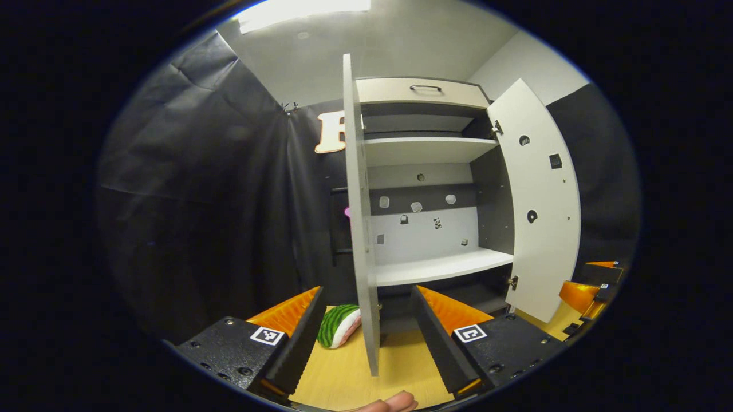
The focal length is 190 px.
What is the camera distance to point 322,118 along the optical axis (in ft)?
2.927

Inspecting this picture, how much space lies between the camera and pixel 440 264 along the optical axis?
56.7 centimetres

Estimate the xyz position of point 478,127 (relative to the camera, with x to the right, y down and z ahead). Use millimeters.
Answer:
(444, -365, 554)

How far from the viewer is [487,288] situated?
602 mm

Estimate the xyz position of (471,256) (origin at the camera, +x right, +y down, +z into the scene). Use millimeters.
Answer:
(397, 204, 585)

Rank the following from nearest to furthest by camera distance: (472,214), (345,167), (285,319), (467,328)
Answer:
1. (467,328)
2. (285,319)
3. (472,214)
4. (345,167)

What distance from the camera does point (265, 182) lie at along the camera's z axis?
0.679m

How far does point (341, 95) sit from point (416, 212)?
0.913 metres

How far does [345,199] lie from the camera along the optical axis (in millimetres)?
881

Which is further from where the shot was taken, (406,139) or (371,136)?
(371,136)

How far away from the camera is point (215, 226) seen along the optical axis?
1.253 feet

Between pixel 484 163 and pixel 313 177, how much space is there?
2.601 ft

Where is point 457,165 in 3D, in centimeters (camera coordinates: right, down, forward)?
(40.8, -21.7, 71.9)

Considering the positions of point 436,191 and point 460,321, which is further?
point 436,191

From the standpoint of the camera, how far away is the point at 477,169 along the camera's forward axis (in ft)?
2.139

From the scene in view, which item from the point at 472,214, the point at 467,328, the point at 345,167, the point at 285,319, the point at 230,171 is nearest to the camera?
the point at 467,328

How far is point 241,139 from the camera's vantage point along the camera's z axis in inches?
19.37

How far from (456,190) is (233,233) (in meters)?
0.864

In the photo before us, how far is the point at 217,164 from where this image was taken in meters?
0.390

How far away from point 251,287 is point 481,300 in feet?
2.878

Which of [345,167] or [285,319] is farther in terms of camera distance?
[345,167]

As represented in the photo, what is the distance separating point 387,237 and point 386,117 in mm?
535

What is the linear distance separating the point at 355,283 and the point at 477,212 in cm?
72.0
